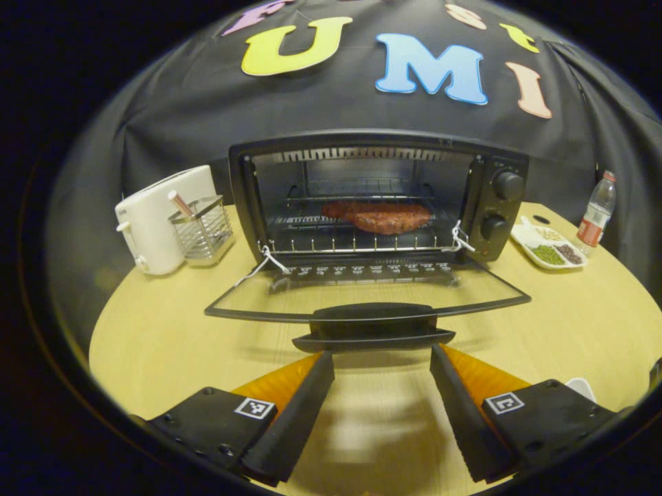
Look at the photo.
**I need the actual distance from the spot at [383, 400] to the spot at [556, 226], not the on-screen one. Give it in cm. Leave out the unit.**
64.5

**Distance of the spot at [383, 400] from the lens in cm? Leave out the unit.**
14.6

**Say whether the spot at [556, 226] is located less than 26cm from the camera that shot this. Reply YES or NO.**
NO.

**I'd like to know the distance between the spot at [531, 160] and the spot at [389, 384]. Give it in cm. Leave out the unit.**
83.5

**Tell me how far into the scene the spot at [235, 131] sits, measured from the camera. Give it in cm. Leave out the unit.**
52.8

